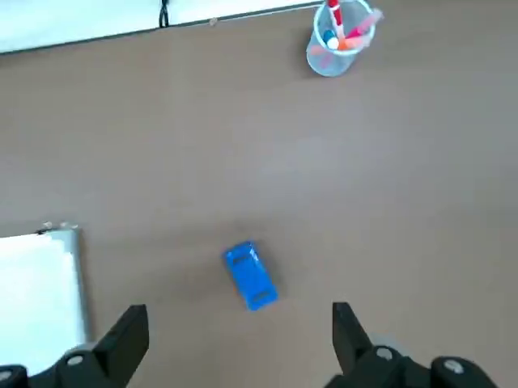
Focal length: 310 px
Query: What is the remaining forward travel for the fingers to reach the eraser at (249, 276)? Report lengths in centimeters. A rough figure will do.
Result: It's 36 centimetres.
